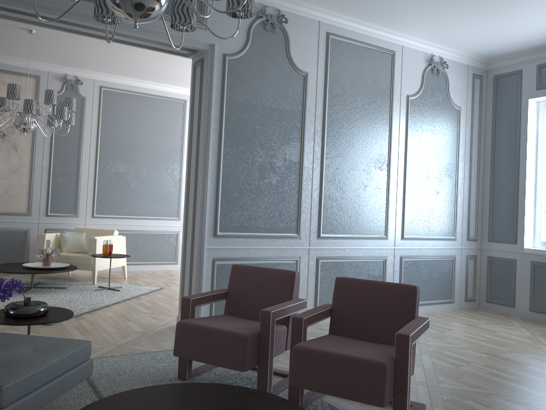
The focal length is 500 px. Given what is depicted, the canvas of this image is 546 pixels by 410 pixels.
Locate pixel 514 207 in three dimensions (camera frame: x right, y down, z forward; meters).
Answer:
(2.54, 0.03, 5.29)

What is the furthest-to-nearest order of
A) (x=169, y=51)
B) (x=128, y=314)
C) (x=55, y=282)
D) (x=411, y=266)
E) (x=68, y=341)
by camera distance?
(x=55, y=282) → (x=411, y=266) → (x=128, y=314) → (x=169, y=51) → (x=68, y=341)

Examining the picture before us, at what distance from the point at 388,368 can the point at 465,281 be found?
3723 mm

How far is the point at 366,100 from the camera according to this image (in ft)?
15.4

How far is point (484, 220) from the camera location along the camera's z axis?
560 cm

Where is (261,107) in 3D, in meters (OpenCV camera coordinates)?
(-0.09, -0.80, 4.09)

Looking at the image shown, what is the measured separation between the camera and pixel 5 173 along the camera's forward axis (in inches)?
249

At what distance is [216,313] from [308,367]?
68.6 inches

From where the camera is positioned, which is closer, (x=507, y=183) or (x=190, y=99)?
(x=190, y=99)

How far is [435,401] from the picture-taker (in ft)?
8.89

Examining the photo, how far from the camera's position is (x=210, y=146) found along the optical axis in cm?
384

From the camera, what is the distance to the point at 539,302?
5036 mm

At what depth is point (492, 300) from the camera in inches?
215

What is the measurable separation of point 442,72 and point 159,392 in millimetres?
4478

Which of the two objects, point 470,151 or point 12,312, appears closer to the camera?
point 12,312

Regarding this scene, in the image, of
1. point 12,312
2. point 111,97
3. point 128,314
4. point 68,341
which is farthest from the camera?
point 111,97

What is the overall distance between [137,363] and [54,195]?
4298 millimetres

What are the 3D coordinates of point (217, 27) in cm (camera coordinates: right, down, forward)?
(-43, -139, 387)

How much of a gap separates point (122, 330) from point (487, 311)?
380 cm

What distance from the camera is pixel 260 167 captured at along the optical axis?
409 cm

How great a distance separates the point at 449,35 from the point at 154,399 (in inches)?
171

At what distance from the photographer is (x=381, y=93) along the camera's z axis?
15.7ft

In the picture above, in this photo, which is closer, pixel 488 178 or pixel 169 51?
pixel 169 51
